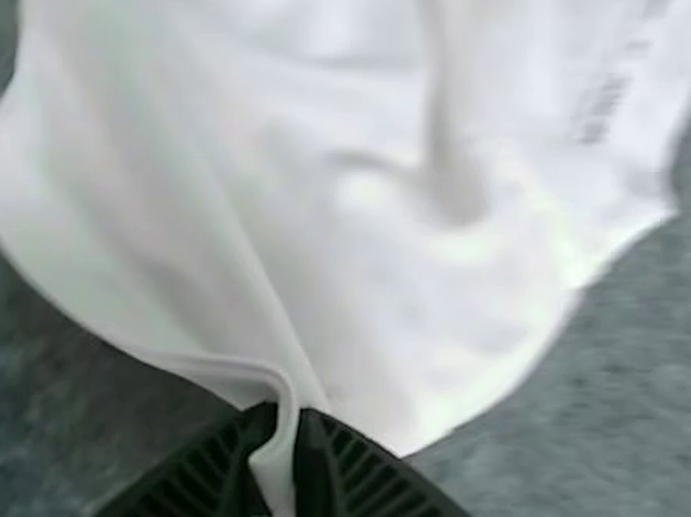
<question>Estimate the true distance between the white T-shirt at (333, 158) and pixel (185, 260). I need it in centimeters.</question>
<answer>3.7</answer>
<question>Which would the camera see as farther away: pixel (50, 189) or pixel (329, 503)?</question>
<answer>pixel (50, 189)</answer>
<question>i need the depth for the white T-shirt at (333, 158)
I need it in centimeters.</question>
<answer>14.8</answer>
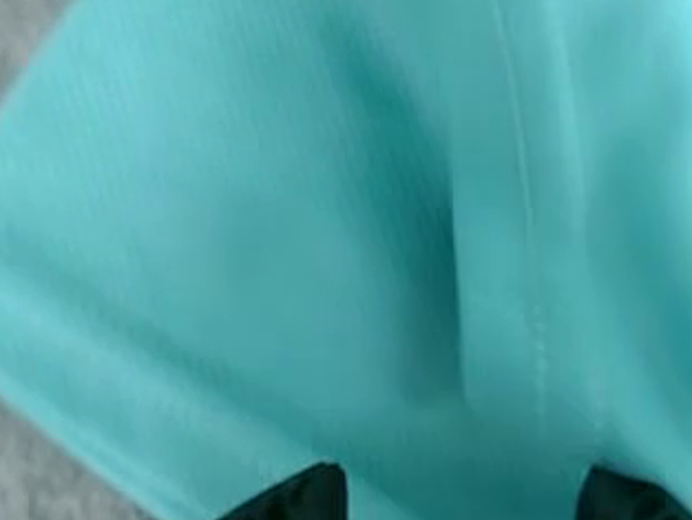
<question>Estimate the true distance between pixel (96, 432) and the teal shirt at (301, 113). I need it in centimeters.</question>
<answer>6.0</answer>
<question>i need the depth for pixel (399, 109)
I need it in centimeters.</question>
<answer>15.3</answer>
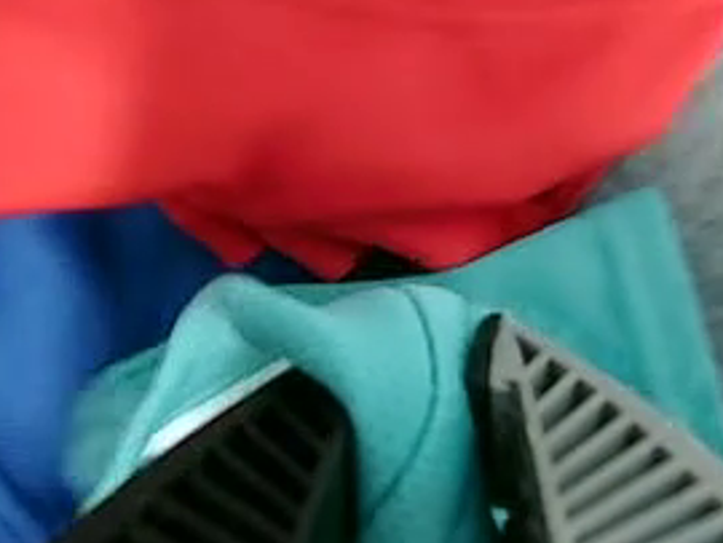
<question>Estimate the true distance between the red shirt at (6, 17) and pixel (496, 341). I need it in centimeters.</question>
<answer>11.1</answer>
<question>i need the depth for the red shirt at (6, 17)
I need it in centimeters.</question>
<answer>19.6</answer>
